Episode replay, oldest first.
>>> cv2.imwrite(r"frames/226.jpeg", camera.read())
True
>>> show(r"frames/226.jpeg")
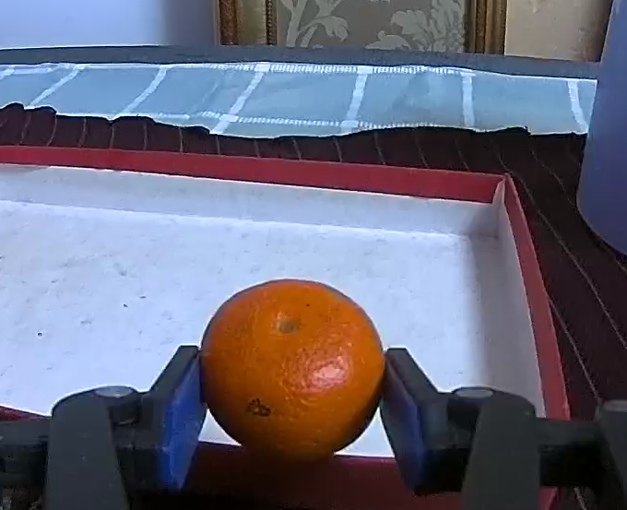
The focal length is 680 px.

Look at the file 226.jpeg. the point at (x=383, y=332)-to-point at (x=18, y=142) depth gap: 7.4 inches
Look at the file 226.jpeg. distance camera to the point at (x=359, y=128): 19.5 inches
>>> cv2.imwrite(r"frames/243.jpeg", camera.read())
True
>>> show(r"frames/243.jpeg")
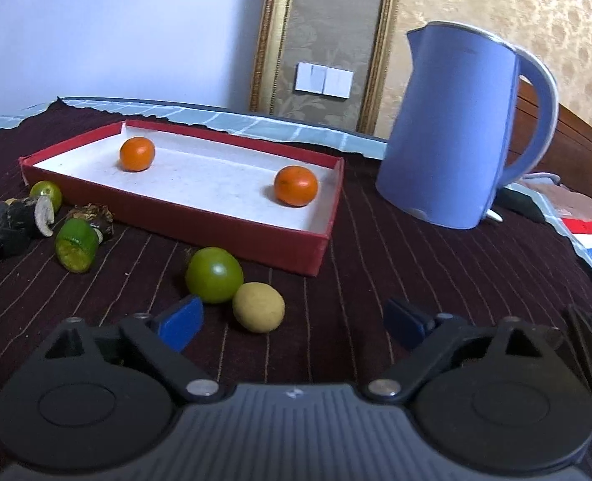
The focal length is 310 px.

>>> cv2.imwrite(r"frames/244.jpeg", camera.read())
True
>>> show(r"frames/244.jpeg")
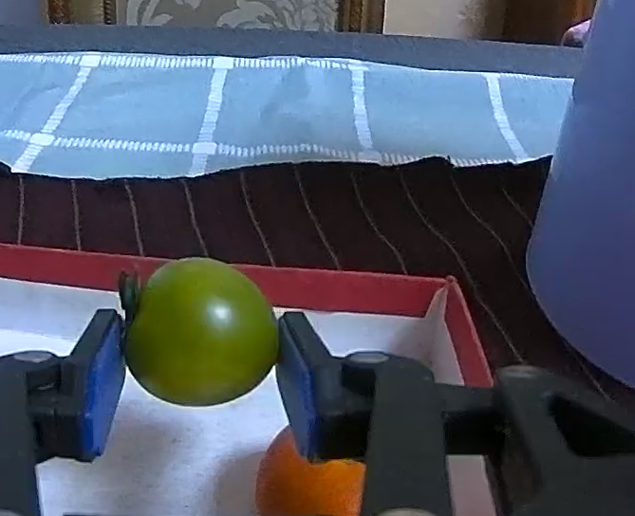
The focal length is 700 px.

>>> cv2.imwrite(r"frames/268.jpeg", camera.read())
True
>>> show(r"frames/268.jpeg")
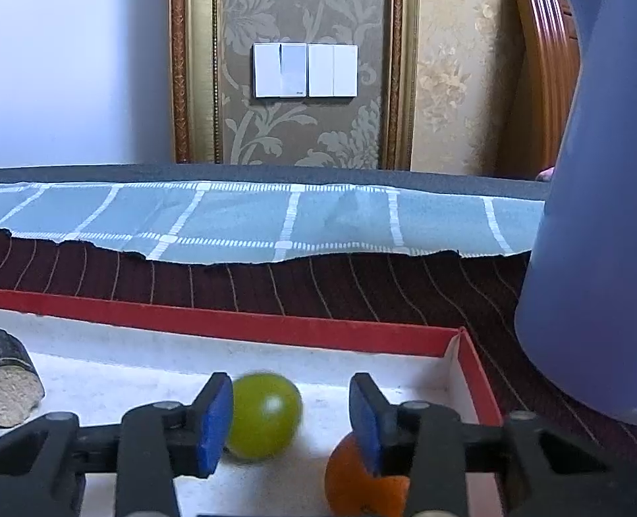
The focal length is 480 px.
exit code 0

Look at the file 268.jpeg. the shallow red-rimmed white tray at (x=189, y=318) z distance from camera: 8.7 inches
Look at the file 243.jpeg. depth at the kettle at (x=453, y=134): 11.3 inches
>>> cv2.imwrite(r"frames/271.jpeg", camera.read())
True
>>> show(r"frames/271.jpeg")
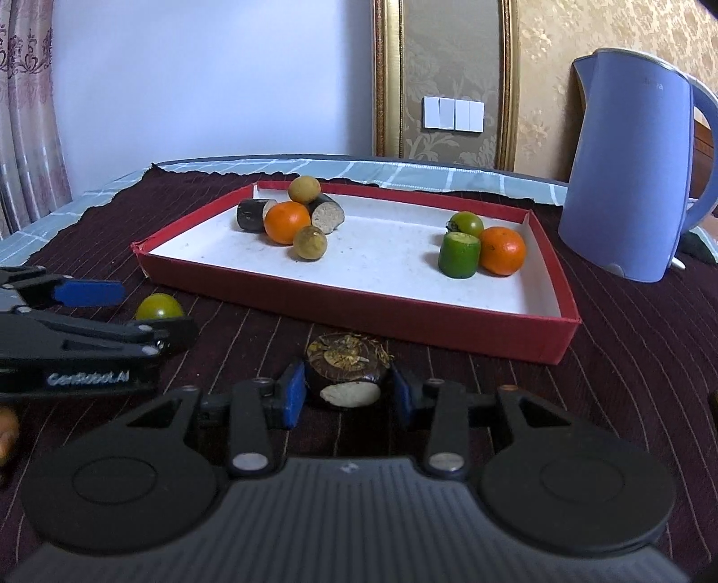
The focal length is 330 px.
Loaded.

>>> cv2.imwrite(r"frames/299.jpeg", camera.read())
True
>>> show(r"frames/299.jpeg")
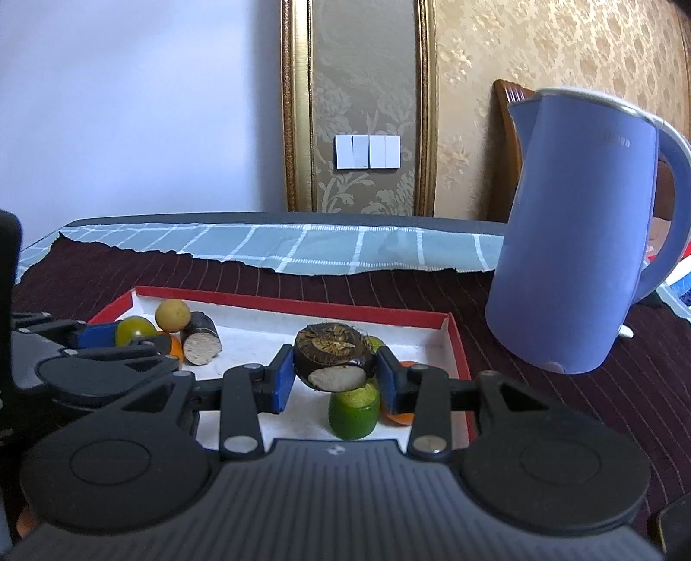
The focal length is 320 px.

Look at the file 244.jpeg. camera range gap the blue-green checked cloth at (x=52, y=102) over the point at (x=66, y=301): 6.8 inches
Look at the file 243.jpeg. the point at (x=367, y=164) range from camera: 18.0 inches
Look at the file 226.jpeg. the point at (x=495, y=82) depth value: 22.0 inches
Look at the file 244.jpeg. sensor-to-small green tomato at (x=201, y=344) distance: 5.2 inches
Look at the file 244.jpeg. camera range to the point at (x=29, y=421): 3.1 inches
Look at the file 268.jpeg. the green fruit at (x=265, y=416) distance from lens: 6.7 inches
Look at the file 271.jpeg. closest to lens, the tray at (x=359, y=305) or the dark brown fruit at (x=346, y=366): The dark brown fruit
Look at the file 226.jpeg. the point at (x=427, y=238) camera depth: 13.7 inches
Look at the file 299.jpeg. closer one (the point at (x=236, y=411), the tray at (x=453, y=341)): The point at (x=236, y=411)
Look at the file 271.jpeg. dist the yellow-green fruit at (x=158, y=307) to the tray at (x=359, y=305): 4.9 inches
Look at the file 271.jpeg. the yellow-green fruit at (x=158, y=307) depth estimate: 7.4 inches
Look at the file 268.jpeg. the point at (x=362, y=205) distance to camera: 17.2 inches
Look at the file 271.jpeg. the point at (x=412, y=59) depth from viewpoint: 29.1 inches
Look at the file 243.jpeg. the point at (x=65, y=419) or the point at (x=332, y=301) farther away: The point at (x=332, y=301)
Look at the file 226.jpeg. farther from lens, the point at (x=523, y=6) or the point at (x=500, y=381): The point at (x=523, y=6)
